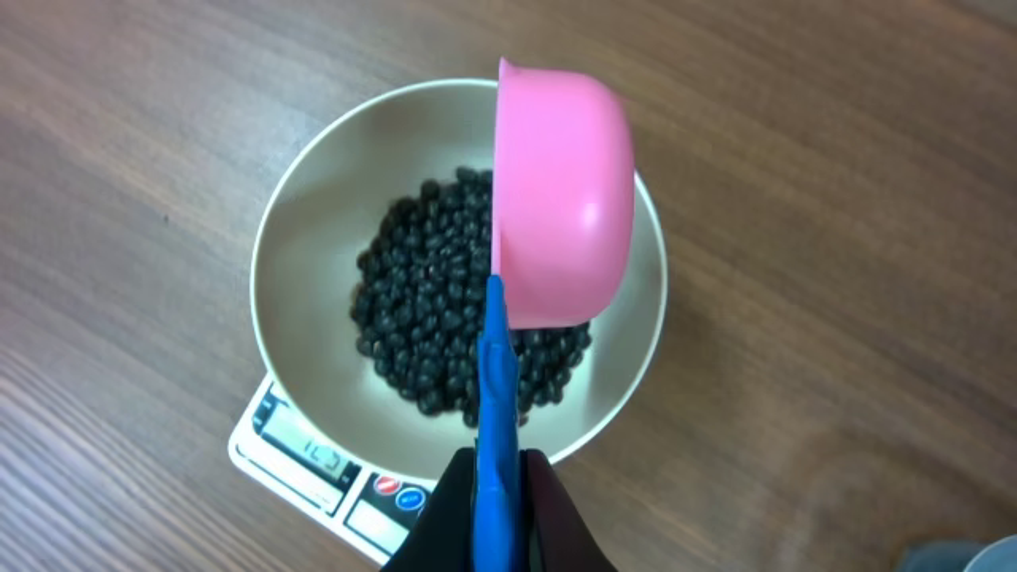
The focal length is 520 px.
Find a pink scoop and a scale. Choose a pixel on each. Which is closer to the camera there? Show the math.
Pink scoop: at (563, 140), depth ≈ 13.1 cm
Scale: at (361, 502), depth ≈ 27.1 cm
Depths: 13.1 < 27.1
Answer: pink scoop
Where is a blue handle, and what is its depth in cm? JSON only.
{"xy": [496, 515], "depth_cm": 6.8}
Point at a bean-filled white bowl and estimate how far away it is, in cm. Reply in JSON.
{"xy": [418, 132], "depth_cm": 24.5}
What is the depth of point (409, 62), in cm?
34.0
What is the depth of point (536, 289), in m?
0.14
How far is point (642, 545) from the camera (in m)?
0.28
